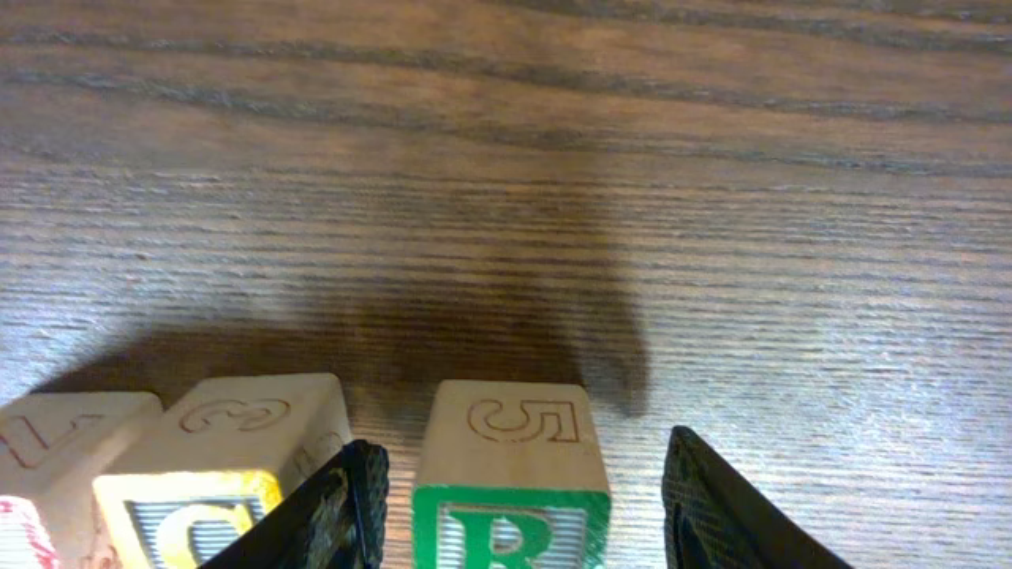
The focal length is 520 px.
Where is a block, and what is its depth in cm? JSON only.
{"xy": [511, 500], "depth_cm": 7.6}
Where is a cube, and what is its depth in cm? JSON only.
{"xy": [68, 432], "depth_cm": 9.3}
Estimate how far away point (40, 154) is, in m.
0.092
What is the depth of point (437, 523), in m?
0.078
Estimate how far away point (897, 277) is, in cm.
9.5
